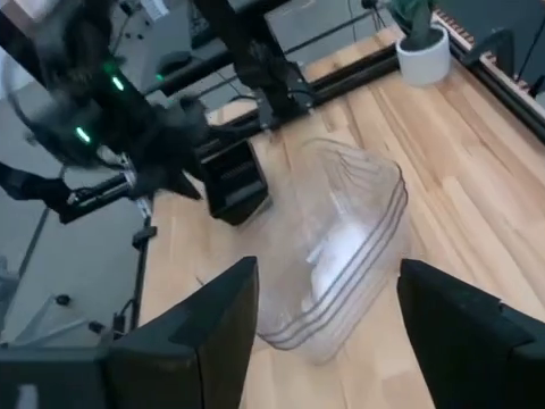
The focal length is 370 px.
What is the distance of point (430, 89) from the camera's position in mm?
724

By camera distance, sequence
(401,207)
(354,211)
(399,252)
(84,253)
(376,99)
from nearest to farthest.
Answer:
(401,207)
(399,252)
(354,211)
(376,99)
(84,253)

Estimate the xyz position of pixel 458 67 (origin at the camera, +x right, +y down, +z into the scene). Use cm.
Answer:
(38.4, -28.3, 73.0)

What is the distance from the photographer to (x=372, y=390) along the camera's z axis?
43.5cm

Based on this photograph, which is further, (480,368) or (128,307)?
(128,307)

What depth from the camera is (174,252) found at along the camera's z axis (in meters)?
0.738

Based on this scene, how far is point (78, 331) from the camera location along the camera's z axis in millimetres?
1949

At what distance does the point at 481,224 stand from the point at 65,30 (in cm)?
57.4

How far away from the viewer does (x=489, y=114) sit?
0.620m

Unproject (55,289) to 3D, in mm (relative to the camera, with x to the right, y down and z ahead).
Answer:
(-1307, 512, 2291)

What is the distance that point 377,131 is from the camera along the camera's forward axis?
0.713 meters

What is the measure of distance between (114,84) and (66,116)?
6.7 centimetres

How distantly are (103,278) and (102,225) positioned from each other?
1.609ft

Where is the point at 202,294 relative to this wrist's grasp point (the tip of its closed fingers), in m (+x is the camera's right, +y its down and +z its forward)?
(-0.033, 0.000, -0.030)

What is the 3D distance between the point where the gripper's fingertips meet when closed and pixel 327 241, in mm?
500

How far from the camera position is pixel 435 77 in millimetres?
717

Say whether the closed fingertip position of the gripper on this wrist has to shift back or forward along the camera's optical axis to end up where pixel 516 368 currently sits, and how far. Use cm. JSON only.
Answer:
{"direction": "back", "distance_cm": 5.2}

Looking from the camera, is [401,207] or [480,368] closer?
[480,368]

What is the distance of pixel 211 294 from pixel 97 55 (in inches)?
17.17

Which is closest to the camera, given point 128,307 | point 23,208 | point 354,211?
point 354,211

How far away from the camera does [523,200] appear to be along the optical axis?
499 millimetres

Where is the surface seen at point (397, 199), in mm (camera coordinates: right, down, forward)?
(147, -6, 420)

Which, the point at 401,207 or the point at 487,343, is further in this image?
the point at 401,207

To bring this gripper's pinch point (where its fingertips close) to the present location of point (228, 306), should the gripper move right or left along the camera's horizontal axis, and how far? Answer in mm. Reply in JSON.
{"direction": "left", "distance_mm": 27}

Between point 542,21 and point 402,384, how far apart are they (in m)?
2.405

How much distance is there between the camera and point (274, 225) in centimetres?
67.2

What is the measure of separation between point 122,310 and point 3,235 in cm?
280.6
